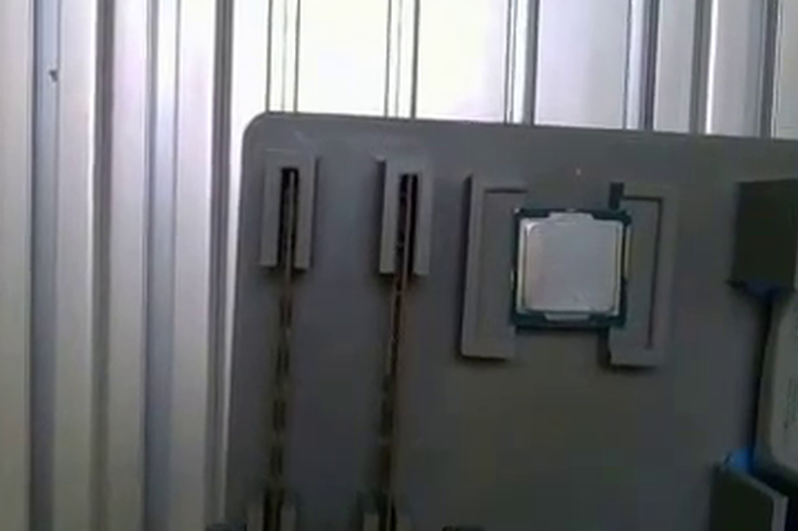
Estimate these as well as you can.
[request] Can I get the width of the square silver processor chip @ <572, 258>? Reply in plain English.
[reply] To grasp the square silver processor chip @ <572, 258>, the gripper must open about 3.3 centimeters.
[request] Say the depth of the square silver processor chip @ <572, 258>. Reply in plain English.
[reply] The picture puts the square silver processor chip @ <572, 258> at a depth of 27.2 centimeters.
